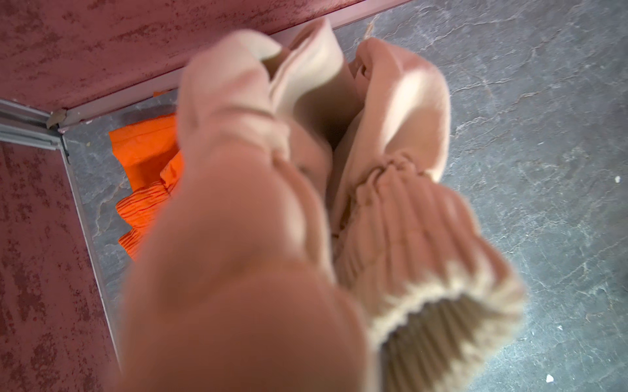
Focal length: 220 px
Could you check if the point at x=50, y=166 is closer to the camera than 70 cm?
Yes.

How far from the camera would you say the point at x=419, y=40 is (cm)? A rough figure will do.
Roughly 28 cm.

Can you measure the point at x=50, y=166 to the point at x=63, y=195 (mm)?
Roughly 43 mm.

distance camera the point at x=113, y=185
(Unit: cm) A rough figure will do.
Roughly 30 cm.

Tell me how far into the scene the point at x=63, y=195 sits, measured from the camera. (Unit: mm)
Roughly 333 mm.

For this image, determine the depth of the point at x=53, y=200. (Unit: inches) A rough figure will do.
Roughly 13 in.

